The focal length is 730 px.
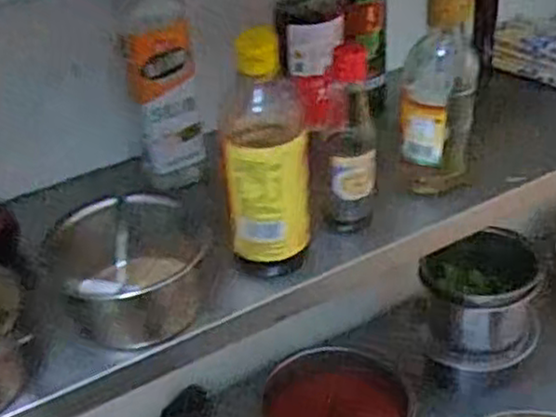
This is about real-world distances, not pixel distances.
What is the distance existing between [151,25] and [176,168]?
5.47 inches

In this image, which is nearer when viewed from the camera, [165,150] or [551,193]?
[165,150]

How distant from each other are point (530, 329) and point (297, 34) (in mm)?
520

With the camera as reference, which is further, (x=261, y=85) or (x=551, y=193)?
(x=551, y=193)

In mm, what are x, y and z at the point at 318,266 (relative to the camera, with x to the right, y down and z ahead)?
(38, 55, 677)

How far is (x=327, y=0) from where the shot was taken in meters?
0.752

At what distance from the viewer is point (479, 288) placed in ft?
3.136

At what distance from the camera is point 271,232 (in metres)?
0.602

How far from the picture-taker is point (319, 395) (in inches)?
36.66

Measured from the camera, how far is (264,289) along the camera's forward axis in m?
0.650

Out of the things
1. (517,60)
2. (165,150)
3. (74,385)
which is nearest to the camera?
(74,385)

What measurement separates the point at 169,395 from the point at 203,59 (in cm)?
49.7

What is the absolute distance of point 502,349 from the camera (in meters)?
0.950

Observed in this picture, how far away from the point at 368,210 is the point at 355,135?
77 millimetres

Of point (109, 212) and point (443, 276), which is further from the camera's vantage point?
point (443, 276)

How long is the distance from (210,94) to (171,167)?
0.082m

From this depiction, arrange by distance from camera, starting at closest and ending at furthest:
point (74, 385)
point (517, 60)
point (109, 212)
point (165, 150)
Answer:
point (74, 385), point (109, 212), point (165, 150), point (517, 60)

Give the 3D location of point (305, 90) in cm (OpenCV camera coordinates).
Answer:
(2.8, -11.7, 74.1)

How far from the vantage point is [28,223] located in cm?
68.6

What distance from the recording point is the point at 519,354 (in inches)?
37.97

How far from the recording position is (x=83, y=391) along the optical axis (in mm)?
564

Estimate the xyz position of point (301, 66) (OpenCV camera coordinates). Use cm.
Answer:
(2.3, -13.9, 73.1)
